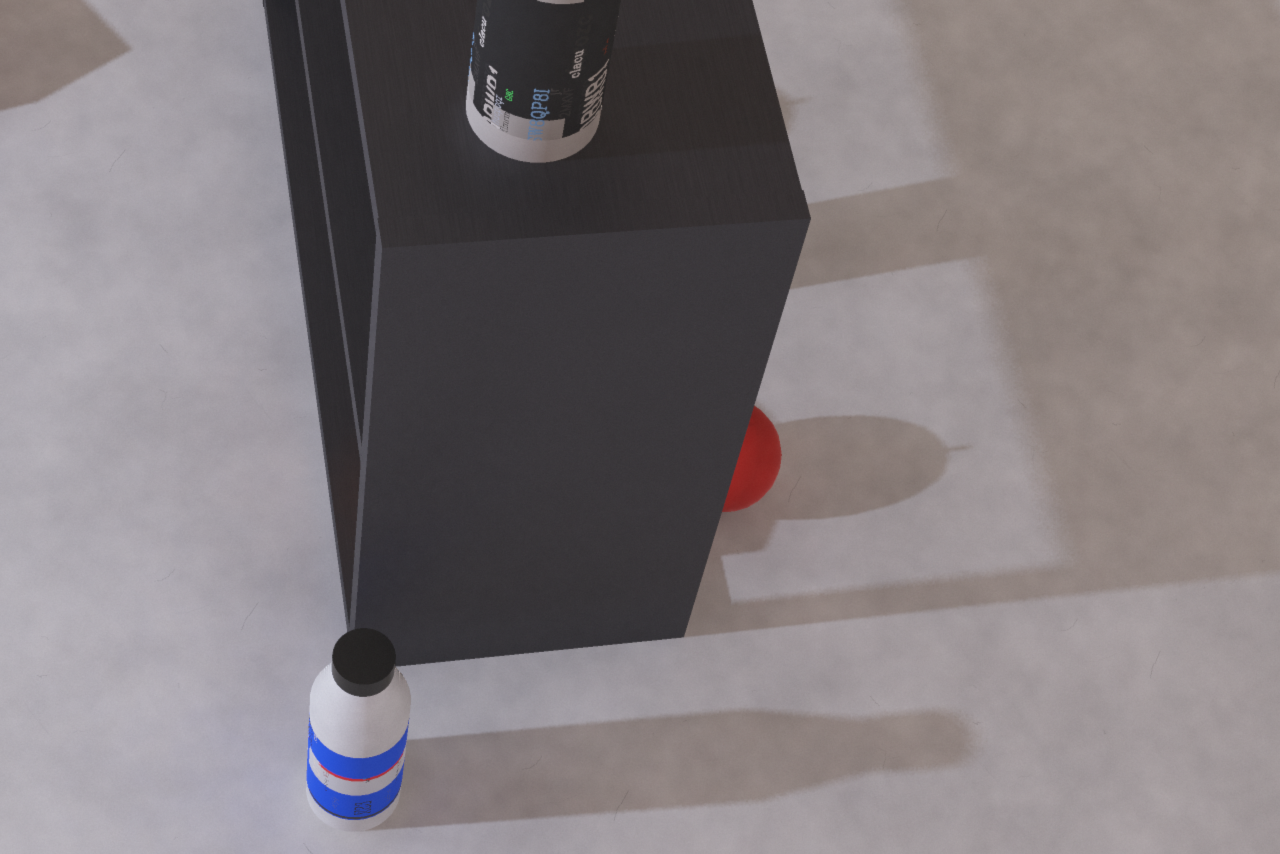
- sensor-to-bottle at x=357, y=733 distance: 1.24 m
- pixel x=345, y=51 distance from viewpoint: 1.35 m
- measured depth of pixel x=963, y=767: 1.39 m
